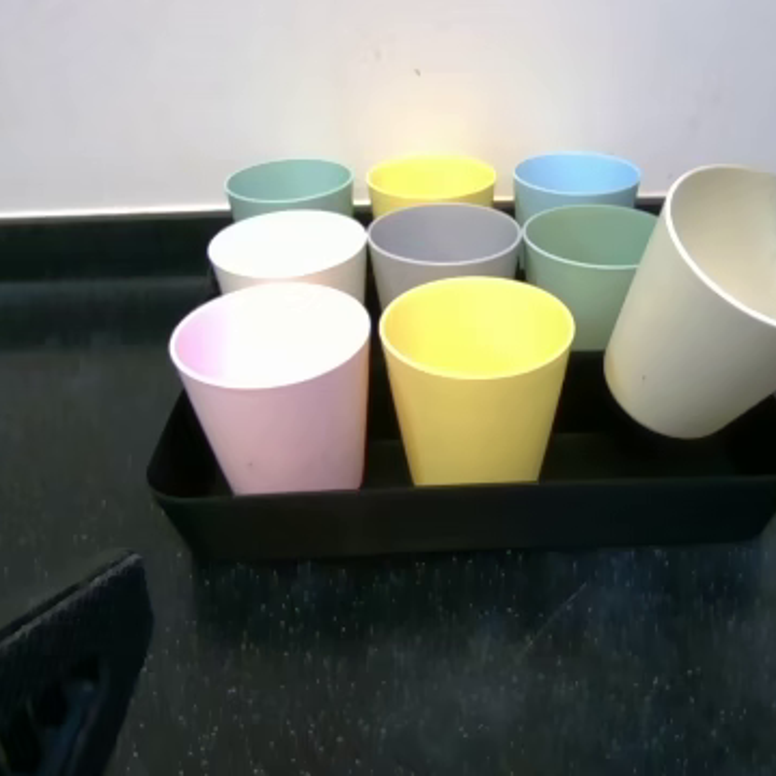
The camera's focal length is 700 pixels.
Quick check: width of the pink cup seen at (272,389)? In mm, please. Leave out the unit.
65

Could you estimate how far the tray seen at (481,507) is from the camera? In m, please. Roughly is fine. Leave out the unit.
0.27

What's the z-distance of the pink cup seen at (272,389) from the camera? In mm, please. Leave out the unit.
237

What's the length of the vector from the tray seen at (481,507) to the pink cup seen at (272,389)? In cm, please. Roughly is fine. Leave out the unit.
9

